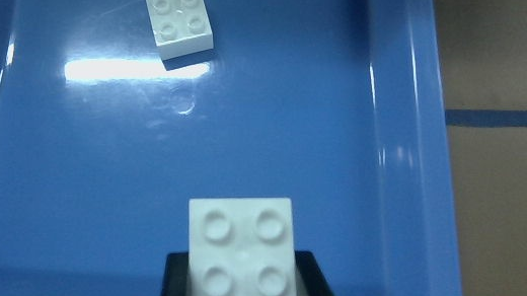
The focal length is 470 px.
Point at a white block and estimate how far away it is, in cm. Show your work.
Location: (241, 250)
Edges: (190, 253), (293, 253)
Apparent size = 293 - 190 = 103 px
True size ≈ 3.1 cm
Depth = focal length · true size / apparent size = 470 · 3.1 / 103 = 14.1 cm
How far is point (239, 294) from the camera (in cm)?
13.5
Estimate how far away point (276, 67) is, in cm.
27.2
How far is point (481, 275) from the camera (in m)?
0.236
